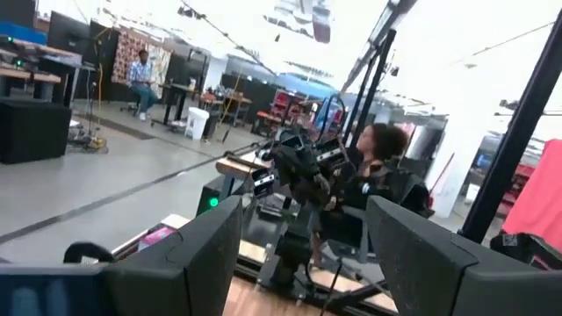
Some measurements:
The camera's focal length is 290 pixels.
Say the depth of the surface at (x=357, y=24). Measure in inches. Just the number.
194.4

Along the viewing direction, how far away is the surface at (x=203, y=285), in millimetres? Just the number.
66

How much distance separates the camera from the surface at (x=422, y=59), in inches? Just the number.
200.2

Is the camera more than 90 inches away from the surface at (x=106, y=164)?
Yes.

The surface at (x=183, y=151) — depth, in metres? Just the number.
5.068

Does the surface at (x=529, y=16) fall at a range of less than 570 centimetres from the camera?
Yes.

